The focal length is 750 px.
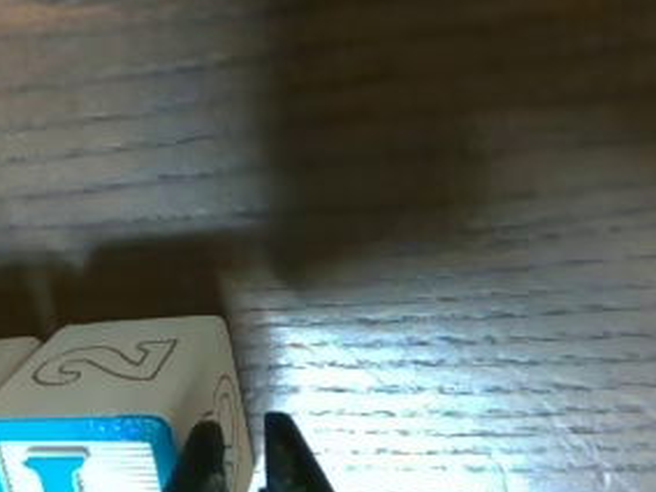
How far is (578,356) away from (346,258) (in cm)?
3.6

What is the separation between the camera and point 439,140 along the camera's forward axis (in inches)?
4.23

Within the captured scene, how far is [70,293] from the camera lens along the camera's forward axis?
0.12 metres

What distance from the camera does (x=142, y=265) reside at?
0.12 m

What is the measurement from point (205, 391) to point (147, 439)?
1.4 centimetres

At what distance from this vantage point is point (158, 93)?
109 millimetres

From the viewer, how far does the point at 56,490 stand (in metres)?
0.10

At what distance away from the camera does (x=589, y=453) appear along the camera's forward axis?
0.393ft

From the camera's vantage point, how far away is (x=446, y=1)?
0.333 ft

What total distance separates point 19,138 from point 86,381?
40 millimetres

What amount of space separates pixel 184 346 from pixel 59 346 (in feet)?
0.07

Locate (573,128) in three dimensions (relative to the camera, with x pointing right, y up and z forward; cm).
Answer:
(3.2, 1.6, 10.5)

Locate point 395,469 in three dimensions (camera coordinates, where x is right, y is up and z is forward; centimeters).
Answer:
(1.0, -3.6, 12.5)

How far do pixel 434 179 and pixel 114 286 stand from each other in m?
0.05

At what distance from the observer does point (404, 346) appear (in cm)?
11.8

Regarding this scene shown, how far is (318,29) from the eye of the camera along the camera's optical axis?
104 millimetres

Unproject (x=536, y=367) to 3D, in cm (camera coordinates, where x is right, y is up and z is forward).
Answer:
(3.0, -1.8, 11.7)
